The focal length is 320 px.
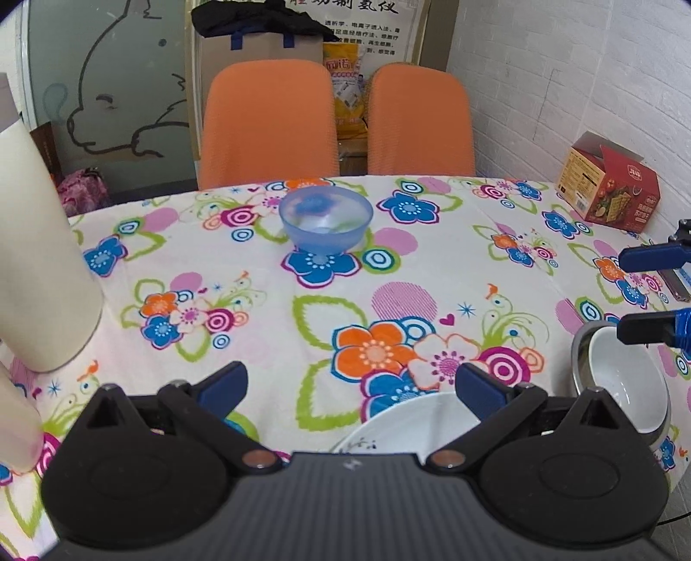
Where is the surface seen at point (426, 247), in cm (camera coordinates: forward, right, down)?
(36.9, 8.1, -4.6)

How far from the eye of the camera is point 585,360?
0.212 meters

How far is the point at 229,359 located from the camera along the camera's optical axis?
9.32 inches

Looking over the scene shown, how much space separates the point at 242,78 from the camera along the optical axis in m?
0.659

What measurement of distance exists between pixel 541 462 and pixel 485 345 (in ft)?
0.781

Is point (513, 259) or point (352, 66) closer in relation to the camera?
point (513, 259)

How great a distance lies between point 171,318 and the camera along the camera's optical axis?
0.256m

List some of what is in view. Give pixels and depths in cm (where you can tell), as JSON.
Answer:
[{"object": "blue bowl", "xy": [326, 220], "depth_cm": 36.1}, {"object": "white bowl", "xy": [626, 379]}, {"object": "white plate", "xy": [397, 424], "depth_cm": 18.0}, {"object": "steel bowl", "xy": [581, 345], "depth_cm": 22.6}]

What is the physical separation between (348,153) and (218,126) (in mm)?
492

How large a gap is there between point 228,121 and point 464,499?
2.858 feet

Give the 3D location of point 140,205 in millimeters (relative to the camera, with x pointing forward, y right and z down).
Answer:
(377, -313, -117)

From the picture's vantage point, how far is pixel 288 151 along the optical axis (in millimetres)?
769

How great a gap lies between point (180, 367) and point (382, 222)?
11.12 inches

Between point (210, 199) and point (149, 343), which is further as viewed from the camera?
point (210, 199)

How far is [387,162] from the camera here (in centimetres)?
88.0

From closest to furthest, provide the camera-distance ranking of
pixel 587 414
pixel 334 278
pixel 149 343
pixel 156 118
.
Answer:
pixel 587 414 → pixel 149 343 → pixel 334 278 → pixel 156 118

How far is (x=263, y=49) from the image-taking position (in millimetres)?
799

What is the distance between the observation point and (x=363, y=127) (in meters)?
1.167
